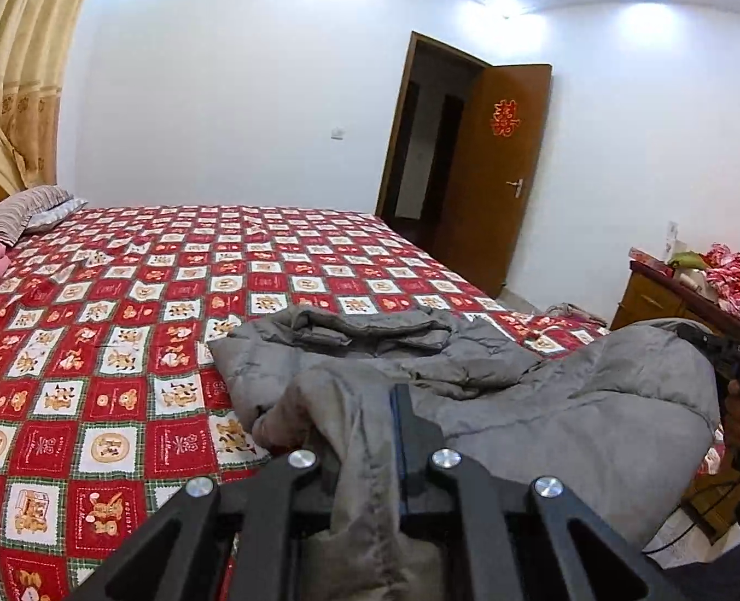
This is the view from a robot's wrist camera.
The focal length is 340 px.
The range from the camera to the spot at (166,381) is 0.4 m.
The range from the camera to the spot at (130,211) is 1.2 m.
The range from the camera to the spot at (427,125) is 4.2 m.
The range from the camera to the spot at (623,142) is 1.5 m.
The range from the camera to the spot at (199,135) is 1.9 m.
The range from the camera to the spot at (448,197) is 3.1 m.
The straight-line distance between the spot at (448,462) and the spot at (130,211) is 1.6 m.
